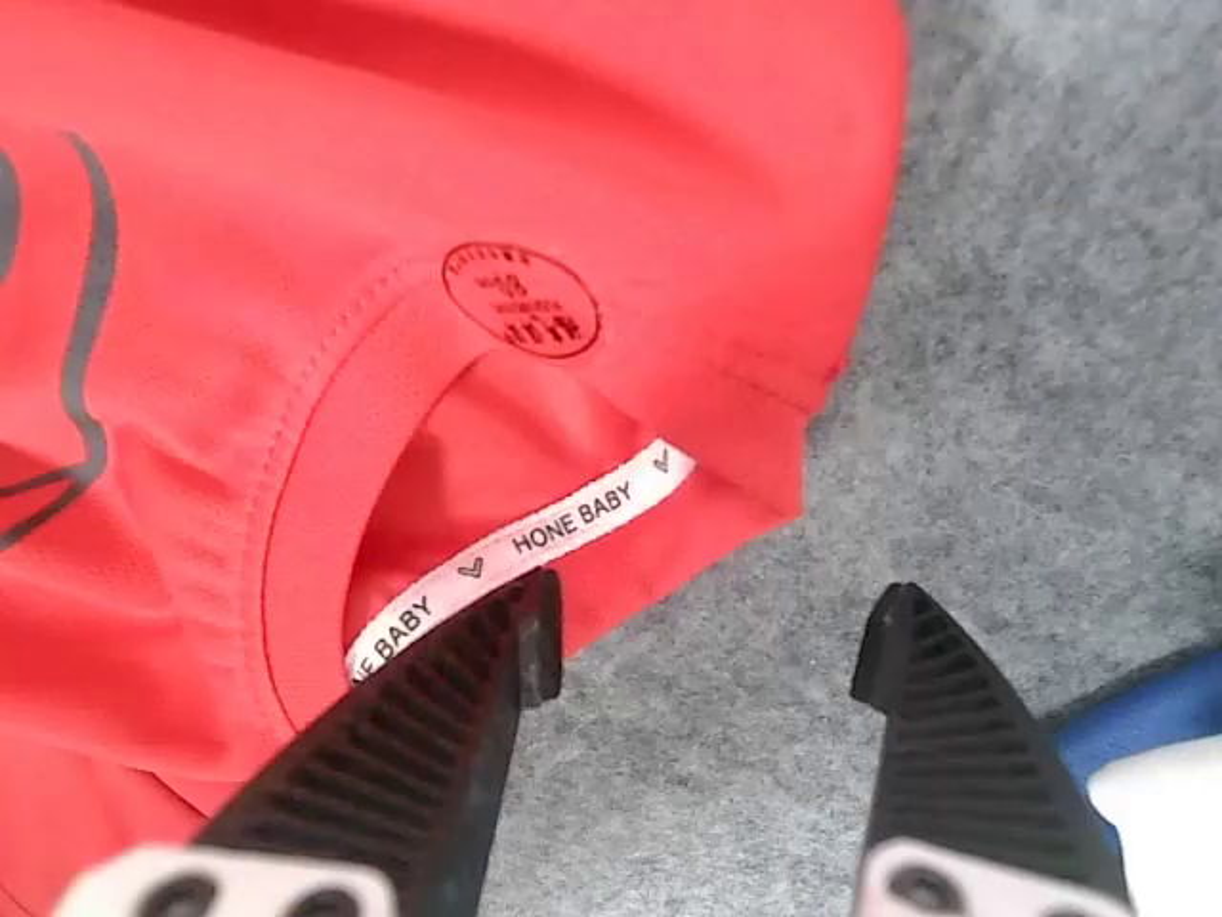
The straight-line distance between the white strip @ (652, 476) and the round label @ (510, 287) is 4.4 centimeters.
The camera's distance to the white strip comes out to 16.0 centimeters.
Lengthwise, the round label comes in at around 2.8 centimeters.
